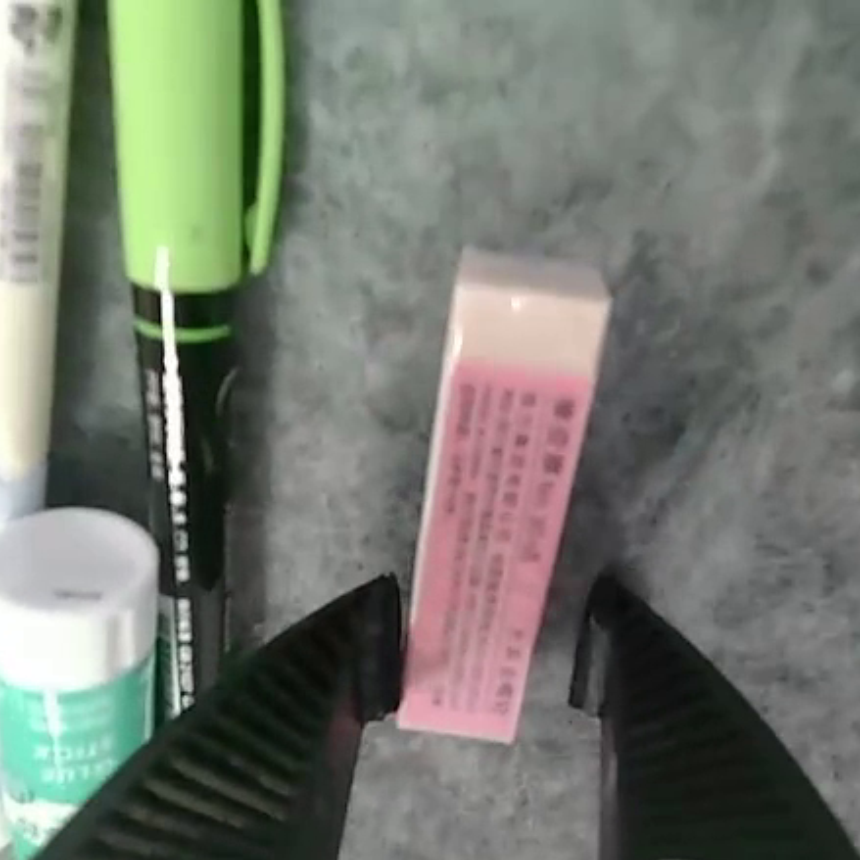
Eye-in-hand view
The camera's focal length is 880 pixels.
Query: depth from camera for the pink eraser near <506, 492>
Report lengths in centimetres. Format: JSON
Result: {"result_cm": 9.7}
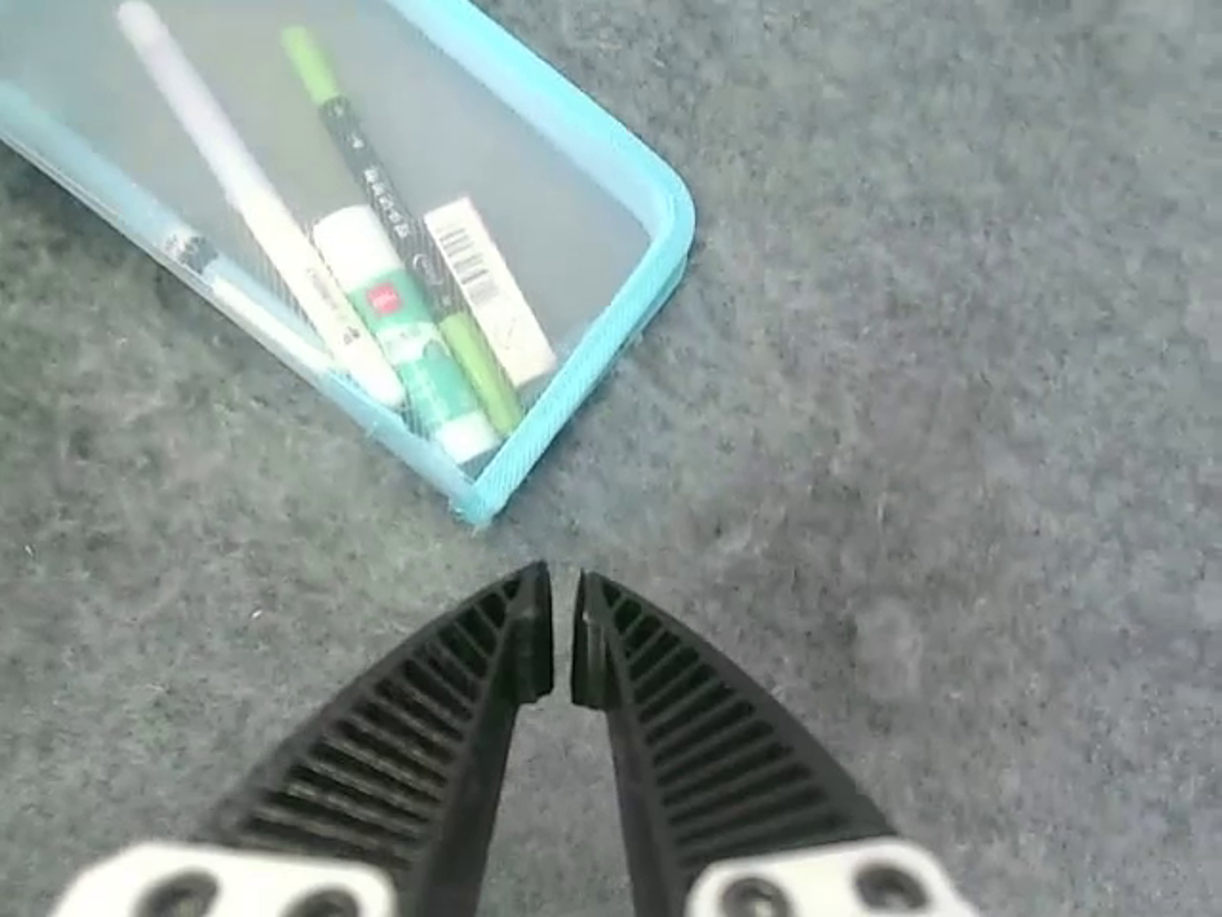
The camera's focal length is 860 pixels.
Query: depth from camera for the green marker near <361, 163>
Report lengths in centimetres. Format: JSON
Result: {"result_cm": 27.3}
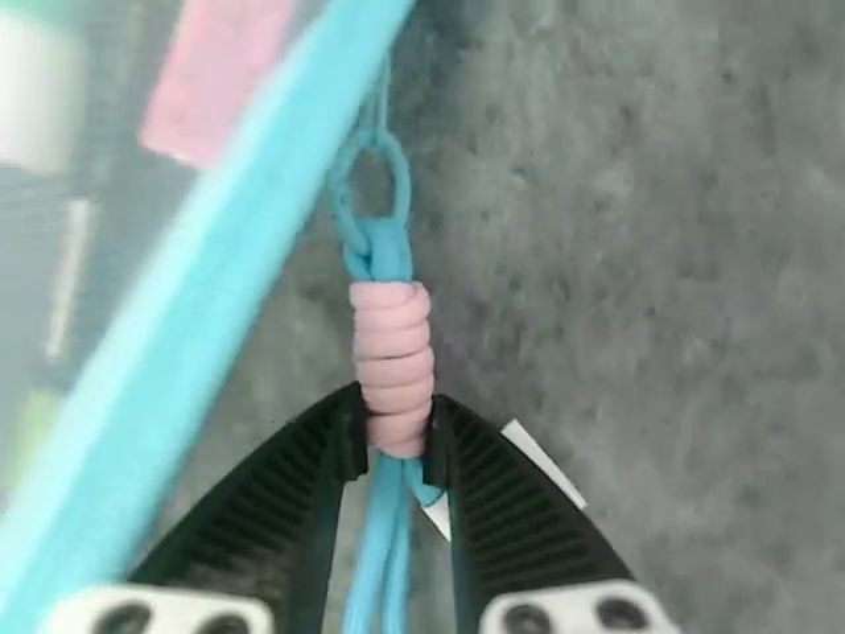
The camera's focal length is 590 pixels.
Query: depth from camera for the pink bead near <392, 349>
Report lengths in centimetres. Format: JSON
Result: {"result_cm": 11.9}
